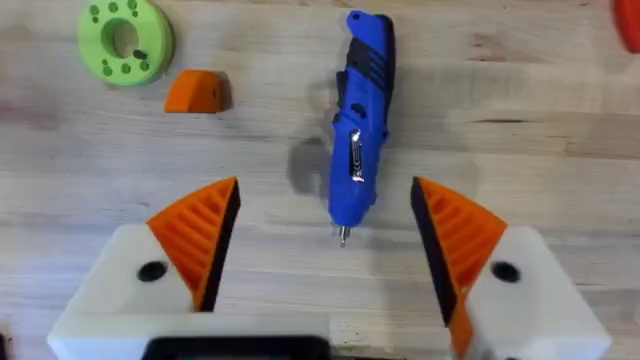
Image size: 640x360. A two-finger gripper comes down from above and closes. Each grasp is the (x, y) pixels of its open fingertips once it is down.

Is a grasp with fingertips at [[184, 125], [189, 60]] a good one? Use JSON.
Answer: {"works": true}

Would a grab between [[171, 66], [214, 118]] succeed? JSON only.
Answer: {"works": true}

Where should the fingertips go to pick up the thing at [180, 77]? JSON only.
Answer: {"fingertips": [[178, 66], [205, 121]]}

